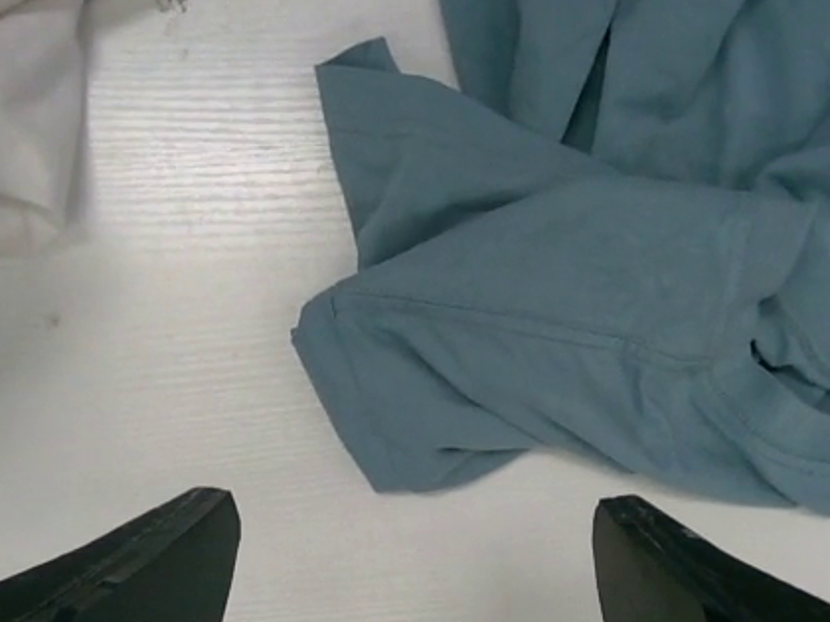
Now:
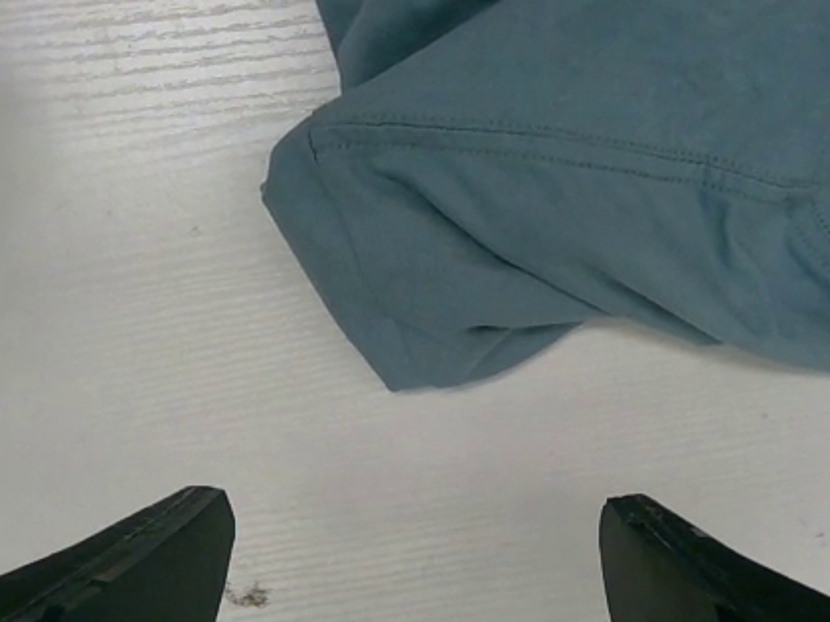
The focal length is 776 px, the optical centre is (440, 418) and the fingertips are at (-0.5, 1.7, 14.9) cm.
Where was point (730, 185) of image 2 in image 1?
[642, 356]
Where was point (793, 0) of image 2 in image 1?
[688, 231]
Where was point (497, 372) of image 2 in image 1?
[460, 483]
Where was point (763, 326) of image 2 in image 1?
[667, 462]
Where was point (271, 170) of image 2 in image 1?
[301, 321]
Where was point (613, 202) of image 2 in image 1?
[553, 363]
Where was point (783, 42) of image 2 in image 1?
[680, 259]
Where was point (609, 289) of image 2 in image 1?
[548, 426]
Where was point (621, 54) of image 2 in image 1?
[564, 259]
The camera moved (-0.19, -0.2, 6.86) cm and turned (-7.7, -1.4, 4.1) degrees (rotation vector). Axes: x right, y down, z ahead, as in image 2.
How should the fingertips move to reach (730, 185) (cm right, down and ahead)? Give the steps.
Same point in image 1: (642, 356)
Lens distortion: small
Without the rotation = (642, 356) rotated by (7.7, 1.4, -4.1) degrees = (658, 233)
Parallax in x = 658 - 730 = -72 px
Pixels from centre = 658 - 440 = 218 px
Depth = (focal length × move right - pixels from centre × move ahead) / parallax = (776 × (-0.19) - 218 × 6.86) / (-72) = (-147.44 - 1495.48) / (-72) = -1642.92 / (-72) = 22.8 cm
Right of the camera = (x - centre x) × depth / focal length = (730 - 440) × 22.8 / 776 = 8.5 cm
Down from the camera = (y - centre y) × depth / focal length = (185 - 418) × 22.8 / 776 = -6.8 cm
Offset = (right, down, depth) - fingertips = (8.5, -6.8, 22.8) - (-0.5, 1.7, 14.9) = (9.0, -8.5, 7.9) cm
Between the fingers? no
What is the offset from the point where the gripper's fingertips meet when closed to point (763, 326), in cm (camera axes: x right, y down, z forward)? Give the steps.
Same point in image 1: (667, 462)
Lens distortion: small
Without the rotation = (667, 462) rotated by (7.7, 1.4, -4.1) degrees = (687, 340)
Parallax in x = 687 - 763 = -76 px
Pixels from centre = 687 - 440 = 247 px
Depth = (focal length × move right - pixels from centre × move ahead) / parallax = (776 × (-0.19) - 247 × 6.86) / (-76) = (-147.44 - 1694.42) / (-76) = -1841.86 / (-76) = 24.2 cm
Right of the camera = (x - centre x) × depth / focal length = (763 - 440) × 24.2 / 776 = 10.1 cm
Down from the camera = (y - centre y) × depth / focal length = (326 - 418) × 24.2 / 776 = -2.9 cm
Offset = (right, down, depth) - fingertips = (10.1, -2.9, 24.2) - (-0.5, 1.7, 14.9) = (10.6, -4.6, 9.3) cm
Between the fingers? no
